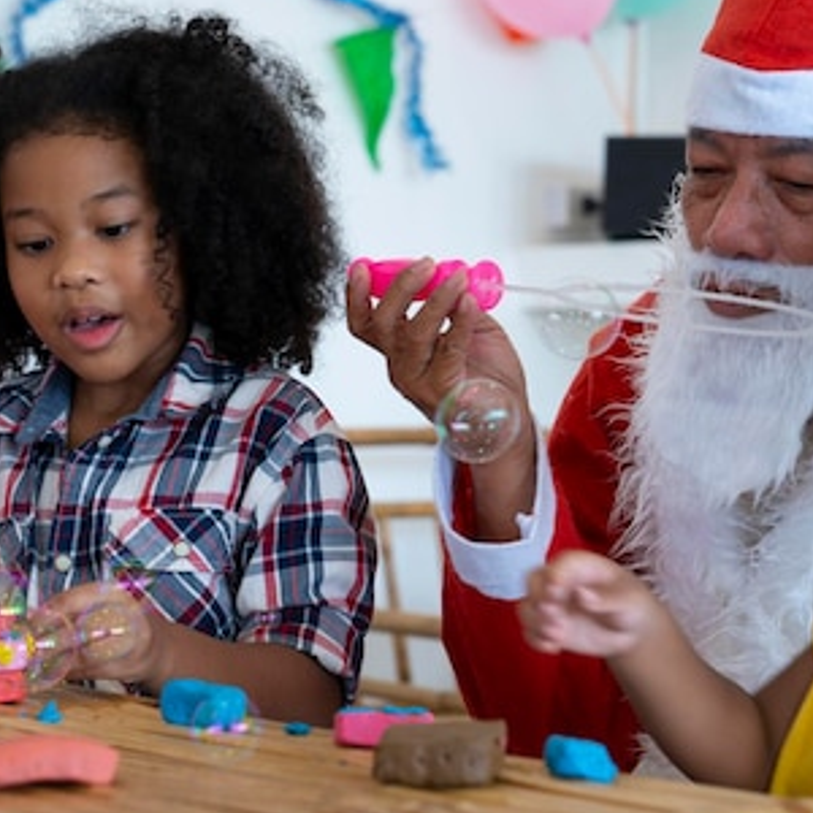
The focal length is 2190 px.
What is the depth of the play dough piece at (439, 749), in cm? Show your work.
Edge pixels: (373, 753), (505, 753)
Physical span ≈ 5.9 cm
Span in the image = 505 - 373 = 132 px
Depth = focal length · physical span / span in the image = 2190 · 5.9 / 132 = 97.9 cm
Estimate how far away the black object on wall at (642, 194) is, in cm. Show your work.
Edge pixels: (642, 136), (642, 239)
Physical span ≈ 18.3 cm
Span in the image = 239 - 136 = 103 px
Depth = focal length · physical span / span in the image = 2190 · 18.3 / 103 = 389.1 cm
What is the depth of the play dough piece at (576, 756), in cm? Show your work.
Edge pixels: (543, 756), (617, 766)
Physical span ≈ 3.4 cm
Span in the image = √((617 - 543)² + (766 - 756)²) = 75 px
Depth = focal length · physical span / span in the image = 2190 · 3.4 / 75 = 99.3 cm
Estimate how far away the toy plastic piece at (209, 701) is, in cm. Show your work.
Edge pixels: (159, 698), (248, 713)
Physical span ≈ 4.9 cm
Span in the image = √((248 - 159)² + (713 - 698)²) = 90 px
Depth = focal length · physical span / span in the image = 2190 · 4.9 / 90 = 119.2 cm
